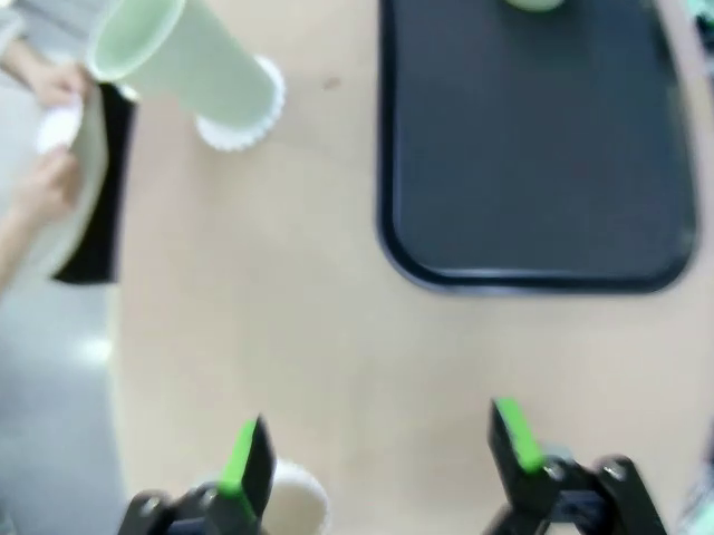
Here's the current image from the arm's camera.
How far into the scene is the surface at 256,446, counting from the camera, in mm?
The depth is 115 millimeters.
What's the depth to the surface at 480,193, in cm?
I'd estimate 29.6 centimeters.
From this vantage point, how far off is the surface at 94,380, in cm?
It's roughly 142.0 centimeters from the lens.
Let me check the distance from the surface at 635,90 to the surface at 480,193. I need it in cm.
Somewhere around 17.2 centimeters.
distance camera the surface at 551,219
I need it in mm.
The camera is 281 millimeters from the surface at 551,219.
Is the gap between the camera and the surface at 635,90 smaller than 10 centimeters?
No
